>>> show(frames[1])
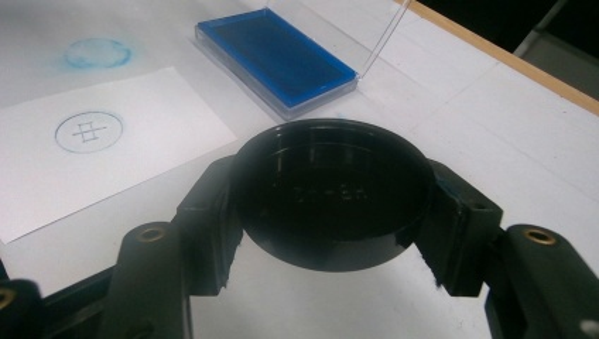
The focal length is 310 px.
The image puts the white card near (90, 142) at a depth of twenty centimetres.
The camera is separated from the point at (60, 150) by nineteen centimetres.
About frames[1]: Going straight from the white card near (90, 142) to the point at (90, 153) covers one centimetre.
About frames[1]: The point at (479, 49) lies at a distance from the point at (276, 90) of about thirty-six centimetres.
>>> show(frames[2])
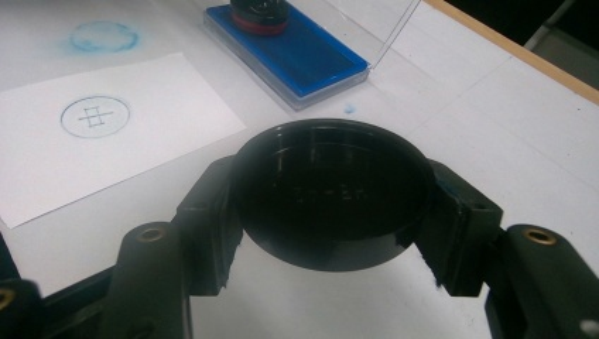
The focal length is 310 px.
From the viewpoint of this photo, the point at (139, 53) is twenty-five centimetres away.
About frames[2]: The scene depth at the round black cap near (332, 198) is ten centimetres.
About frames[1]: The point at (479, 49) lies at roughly forty-four centimetres from the camera.
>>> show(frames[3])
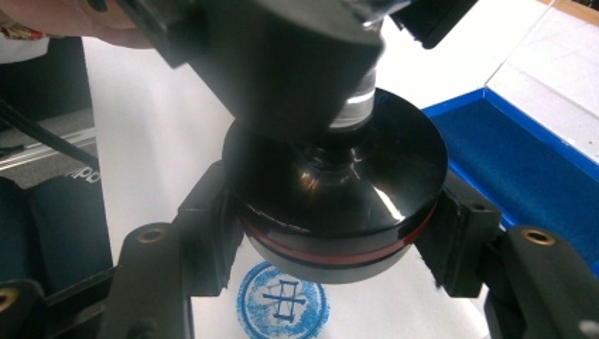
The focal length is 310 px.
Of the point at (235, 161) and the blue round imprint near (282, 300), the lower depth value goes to the point at (235, 161).
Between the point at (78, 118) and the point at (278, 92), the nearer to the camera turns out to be the point at (278, 92).
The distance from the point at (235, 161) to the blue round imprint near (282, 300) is nine centimetres.
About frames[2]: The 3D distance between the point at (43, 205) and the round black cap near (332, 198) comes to sixteen centimetres.
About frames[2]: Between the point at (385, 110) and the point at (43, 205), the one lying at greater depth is the point at (385, 110).
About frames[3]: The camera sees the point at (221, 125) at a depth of twenty-three centimetres.
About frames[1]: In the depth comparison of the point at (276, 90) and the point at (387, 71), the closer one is the point at (276, 90).
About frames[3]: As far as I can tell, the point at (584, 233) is sixteen centimetres from the camera.
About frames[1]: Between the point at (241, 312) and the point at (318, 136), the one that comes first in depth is the point at (318, 136).
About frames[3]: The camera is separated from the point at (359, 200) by seven centimetres.
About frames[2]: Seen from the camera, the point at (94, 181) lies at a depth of seventeen centimetres.
